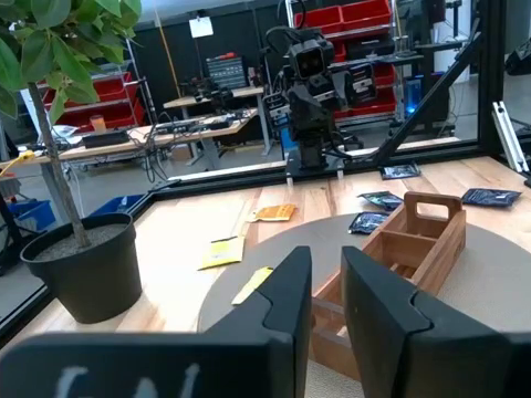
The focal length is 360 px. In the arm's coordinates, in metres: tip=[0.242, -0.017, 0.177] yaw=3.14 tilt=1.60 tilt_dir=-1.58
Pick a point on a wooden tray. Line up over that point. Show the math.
Wooden tray: at (415, 243)
Spot straight below the gripper: below the picture
Gap right in the picture: about 0.107 m
Gap up in the picture: about 0.259 m
Picture right, in the arm's axes = (cos(yaw), sin(yaw)) = (cos(3.14), sin(3.14)) = (-1.000, 0.002)
Picture up, in the arm's axes = (-sin(yaw), cos(yaw)) = (-0.002, -1.000)
Move = gap right * picture right + gap up * picture up = 0.107 * (-1.000, 0.002) + 0.259 * (-0.002, -1.000) = (-0.108, -0.259) m
Target = tip + move = (0.242, -0.017) + (-0.108, -0.259) = (0.134, -0.276) m
Distance to move = sqrt((-0.108)^2 + (-0.259)^2) = 0.281 m
Lined up before the move (within 0.02 m)? 0.281 >= 0.02, so no
